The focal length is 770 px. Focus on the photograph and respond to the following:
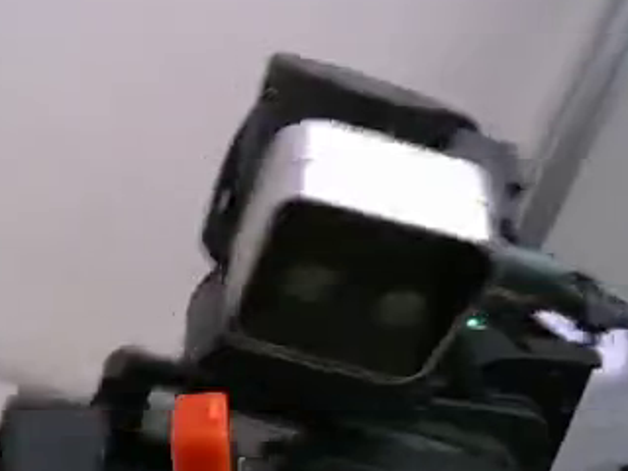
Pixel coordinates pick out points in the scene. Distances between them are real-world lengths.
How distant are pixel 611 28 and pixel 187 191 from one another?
1.640 ft

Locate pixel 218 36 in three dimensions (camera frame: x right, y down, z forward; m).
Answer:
(-0.108, -0.224, 0.855)

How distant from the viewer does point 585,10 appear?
0.881 metres

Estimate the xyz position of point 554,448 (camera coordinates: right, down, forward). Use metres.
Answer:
(0.087, 0.078, 0.292)

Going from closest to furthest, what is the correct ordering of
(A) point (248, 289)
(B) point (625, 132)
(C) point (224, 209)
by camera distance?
1. (A) point (248, 289)
2. (C) point (224, 209)
3. (B) point (625, 132)

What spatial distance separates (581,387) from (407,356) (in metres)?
0.157

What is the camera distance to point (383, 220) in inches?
5.19

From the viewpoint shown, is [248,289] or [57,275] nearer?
[248,289]

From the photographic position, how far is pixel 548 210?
3.006 ft

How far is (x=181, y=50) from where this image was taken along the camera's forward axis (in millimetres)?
856

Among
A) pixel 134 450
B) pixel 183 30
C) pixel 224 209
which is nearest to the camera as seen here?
pixel 134 450

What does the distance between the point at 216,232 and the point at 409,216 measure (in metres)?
0.120

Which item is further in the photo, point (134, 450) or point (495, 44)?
point (495, 44)

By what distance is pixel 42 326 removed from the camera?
0.938m

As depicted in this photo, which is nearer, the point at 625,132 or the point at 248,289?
the point at 248,289

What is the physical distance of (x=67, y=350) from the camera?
94.9 centimetres

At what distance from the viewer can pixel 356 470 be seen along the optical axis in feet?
0.527

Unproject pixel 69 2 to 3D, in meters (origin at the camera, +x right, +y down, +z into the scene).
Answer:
(-0.274, -0.261, 0.830)

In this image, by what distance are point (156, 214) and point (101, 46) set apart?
0.678 ft

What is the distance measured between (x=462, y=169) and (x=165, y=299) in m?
0.825

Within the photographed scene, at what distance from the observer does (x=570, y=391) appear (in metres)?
0.285

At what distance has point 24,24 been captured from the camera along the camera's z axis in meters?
0.831
